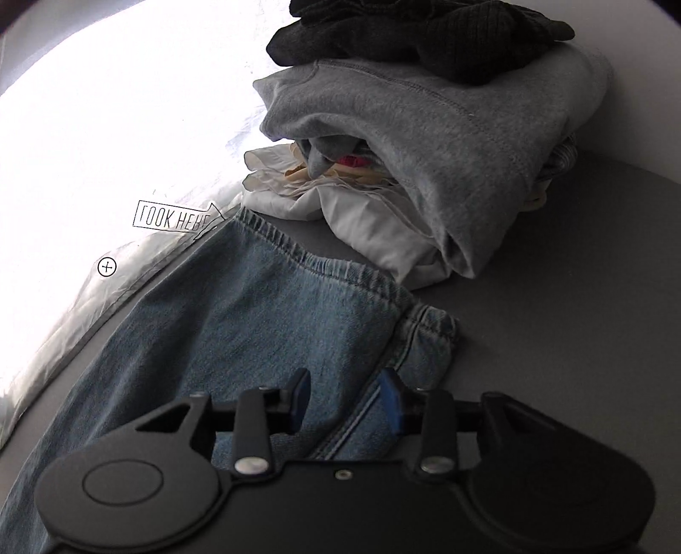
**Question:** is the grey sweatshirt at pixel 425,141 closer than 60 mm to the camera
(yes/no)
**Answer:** no

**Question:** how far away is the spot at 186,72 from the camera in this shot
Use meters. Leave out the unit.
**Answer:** 0.306

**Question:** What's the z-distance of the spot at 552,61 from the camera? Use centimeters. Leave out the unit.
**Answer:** 13.3

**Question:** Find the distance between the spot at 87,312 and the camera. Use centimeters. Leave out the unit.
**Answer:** 33.2

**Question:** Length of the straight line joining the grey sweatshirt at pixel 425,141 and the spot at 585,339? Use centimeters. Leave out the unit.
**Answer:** 14.8

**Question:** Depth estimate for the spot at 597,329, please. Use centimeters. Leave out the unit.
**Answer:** 15.4

